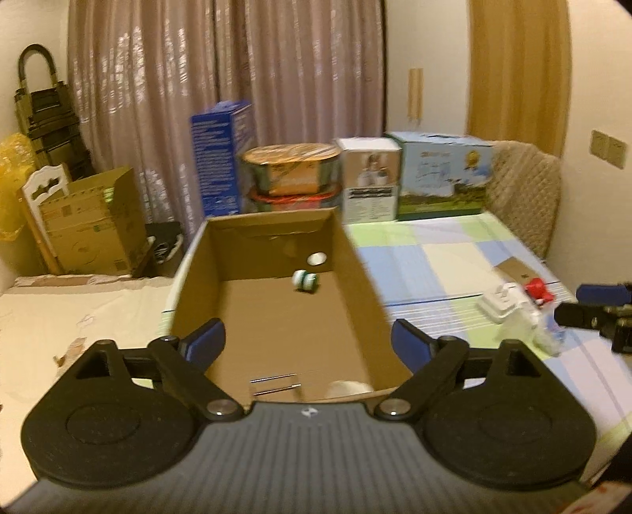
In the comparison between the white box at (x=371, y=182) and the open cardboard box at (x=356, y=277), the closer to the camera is the open cardboard box.
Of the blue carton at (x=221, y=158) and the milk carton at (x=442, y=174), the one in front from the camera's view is the blue carton.
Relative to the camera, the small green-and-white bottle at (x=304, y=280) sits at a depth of 49 cm.
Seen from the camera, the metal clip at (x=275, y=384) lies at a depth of 34 cm.
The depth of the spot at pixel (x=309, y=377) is 35 cm.
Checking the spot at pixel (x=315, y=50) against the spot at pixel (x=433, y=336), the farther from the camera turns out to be the spot at pixel (x=315, y=50).
